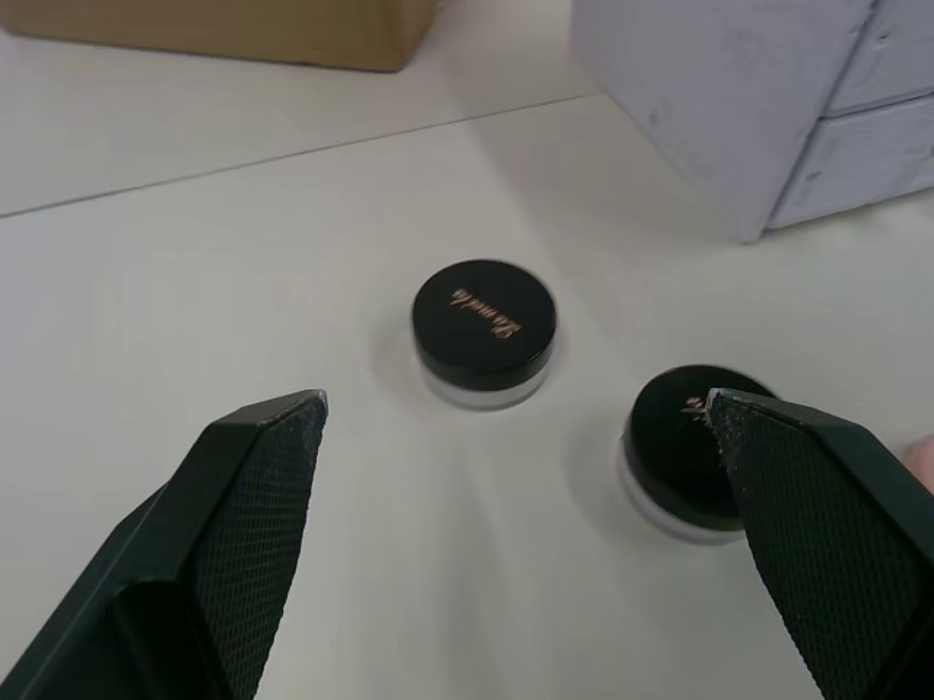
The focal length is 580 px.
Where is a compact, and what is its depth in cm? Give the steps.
Location: (485, 320)
Edge pixels: (484, 260), (484, 409)
Size in the image = 409 - 260 = 149 px
Real size ≈ 5.6 cm
Depth = focal length · real size / size in the image = 580 · 5.6 / 149 = 21.8 cm
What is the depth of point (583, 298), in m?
0.241
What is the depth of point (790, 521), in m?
0.077
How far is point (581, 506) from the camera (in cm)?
18.7
